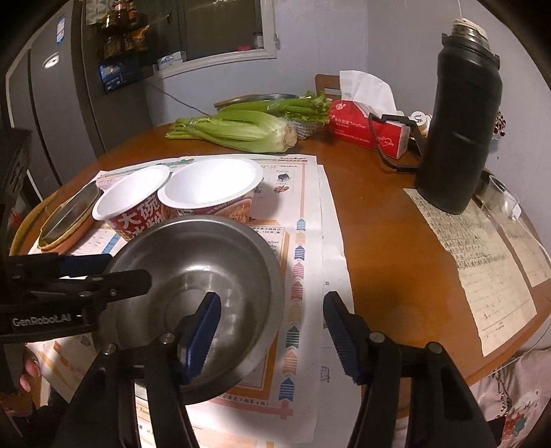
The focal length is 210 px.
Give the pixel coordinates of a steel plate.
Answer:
(69, 213)

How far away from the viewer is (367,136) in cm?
35.2

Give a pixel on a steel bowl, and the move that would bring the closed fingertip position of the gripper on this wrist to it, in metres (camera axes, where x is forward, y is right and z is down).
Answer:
(206, 268), offset (0.047, -0.059, -0.012)

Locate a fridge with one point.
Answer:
(51, 120)

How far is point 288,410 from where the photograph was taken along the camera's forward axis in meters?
0.103

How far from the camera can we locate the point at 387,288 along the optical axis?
164 millimetres

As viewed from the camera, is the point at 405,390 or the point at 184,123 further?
the point at 184,123

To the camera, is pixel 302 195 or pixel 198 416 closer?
pixel 198 416

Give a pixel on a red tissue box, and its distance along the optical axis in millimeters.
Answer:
(365,131), 347 millimeters

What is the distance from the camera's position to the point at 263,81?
3.589ft

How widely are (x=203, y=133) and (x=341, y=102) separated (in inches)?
12.29

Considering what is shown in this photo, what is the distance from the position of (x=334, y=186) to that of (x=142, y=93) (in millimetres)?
1552

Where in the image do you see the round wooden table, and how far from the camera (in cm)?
[378,241], 20.2 cm

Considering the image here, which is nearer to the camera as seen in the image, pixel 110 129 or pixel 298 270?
pixel 298 270

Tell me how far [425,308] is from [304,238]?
13.7cm

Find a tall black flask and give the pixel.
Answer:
(461, 131)

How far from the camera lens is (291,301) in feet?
0.527

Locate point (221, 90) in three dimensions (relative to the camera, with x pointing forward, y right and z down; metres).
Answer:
(1.125, -0.344, -1.006)

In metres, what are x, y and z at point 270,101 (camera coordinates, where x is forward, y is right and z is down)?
(0.399, -0.006, -0.311)

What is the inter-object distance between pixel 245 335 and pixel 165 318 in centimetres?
7.1

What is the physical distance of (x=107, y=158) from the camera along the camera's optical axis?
1.635ft

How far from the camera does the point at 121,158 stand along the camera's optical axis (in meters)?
0.462

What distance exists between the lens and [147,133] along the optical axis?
2.031 ft
